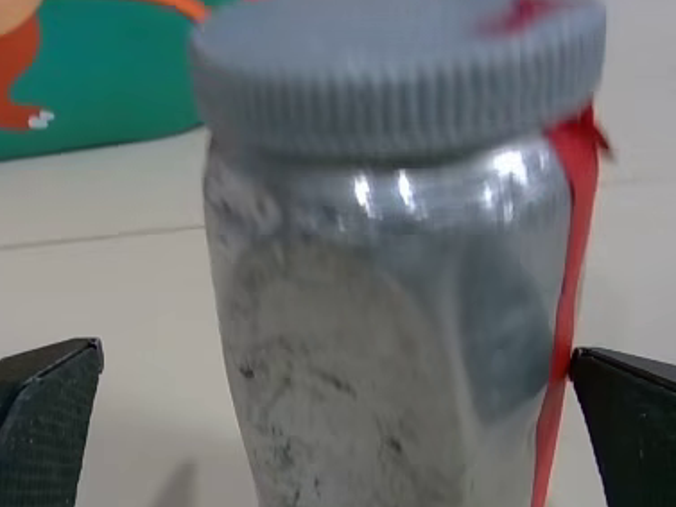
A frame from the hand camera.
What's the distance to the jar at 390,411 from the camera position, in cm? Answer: Approximately 8.6 cm.
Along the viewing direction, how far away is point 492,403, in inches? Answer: The camera is 3.4 in from point 492,403.
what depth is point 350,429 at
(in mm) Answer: The camera is 89 mm from point 350,429.
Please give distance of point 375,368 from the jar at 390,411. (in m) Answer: 0.007 m
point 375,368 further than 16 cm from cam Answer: no
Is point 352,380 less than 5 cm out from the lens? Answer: no
